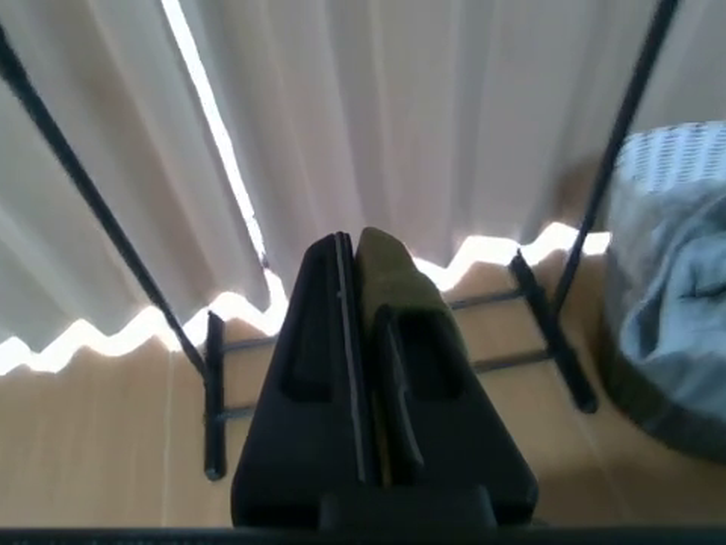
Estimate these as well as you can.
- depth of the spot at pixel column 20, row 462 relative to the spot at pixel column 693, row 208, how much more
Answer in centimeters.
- about 37.4 cm
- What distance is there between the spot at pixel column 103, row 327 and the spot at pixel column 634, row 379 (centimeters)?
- about 110.5 cm
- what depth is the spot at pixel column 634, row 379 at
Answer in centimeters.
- about 89.3 cm
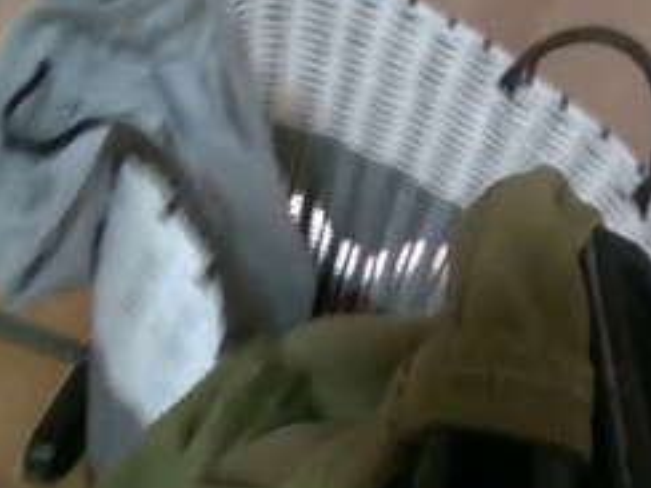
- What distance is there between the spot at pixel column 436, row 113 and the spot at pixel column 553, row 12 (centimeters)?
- about 24.6 cm
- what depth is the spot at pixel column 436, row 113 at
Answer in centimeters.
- about 67.1 cm
